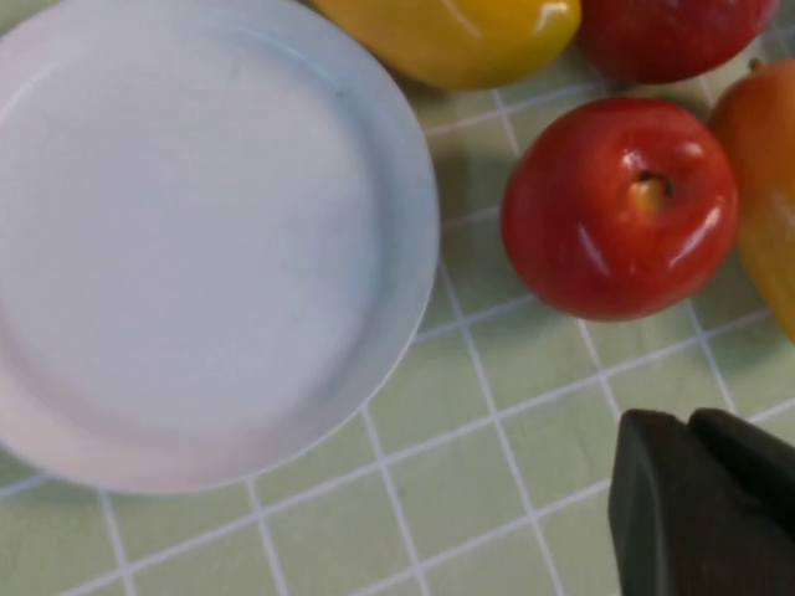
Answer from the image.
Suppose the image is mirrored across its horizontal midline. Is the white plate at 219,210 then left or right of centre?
left
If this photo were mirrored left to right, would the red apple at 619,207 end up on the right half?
no
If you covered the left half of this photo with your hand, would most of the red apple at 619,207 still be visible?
yes
